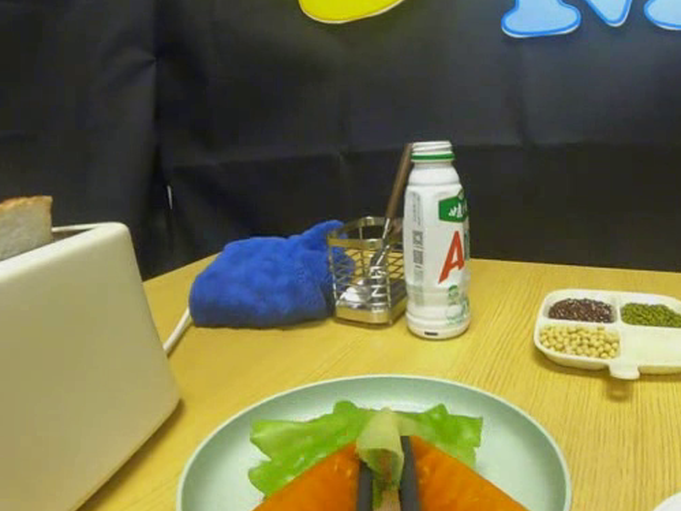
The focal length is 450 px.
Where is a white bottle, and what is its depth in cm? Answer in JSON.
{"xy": [433, 241], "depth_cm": 39.7}
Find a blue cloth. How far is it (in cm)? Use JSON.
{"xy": [264, 288], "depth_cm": 46.8}
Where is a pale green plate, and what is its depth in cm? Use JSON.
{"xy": [517, 463], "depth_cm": 22.6}
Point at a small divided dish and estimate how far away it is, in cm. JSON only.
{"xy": [658, 350], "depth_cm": 32.9}
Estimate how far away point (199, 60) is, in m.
0.841
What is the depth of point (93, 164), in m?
0.847
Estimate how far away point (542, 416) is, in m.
0.291
